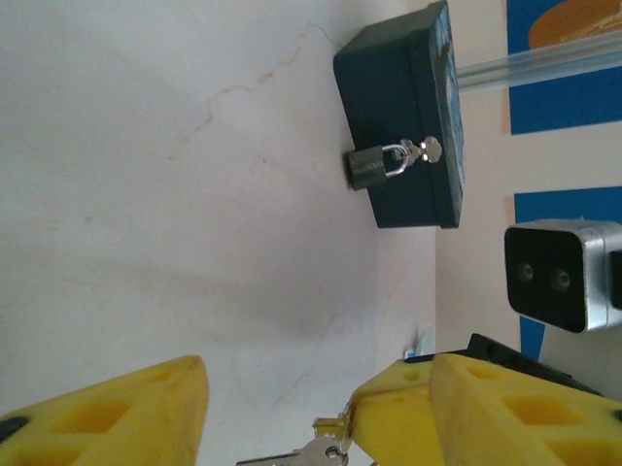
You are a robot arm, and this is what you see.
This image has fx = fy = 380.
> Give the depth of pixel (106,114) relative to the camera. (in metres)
0.125 metres
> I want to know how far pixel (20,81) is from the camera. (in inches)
4.1 inches
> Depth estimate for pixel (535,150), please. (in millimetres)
671 millimetres
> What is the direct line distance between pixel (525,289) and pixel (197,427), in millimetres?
146 millimetres
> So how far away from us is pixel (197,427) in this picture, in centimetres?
8.9 centimetres
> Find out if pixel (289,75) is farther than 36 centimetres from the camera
no
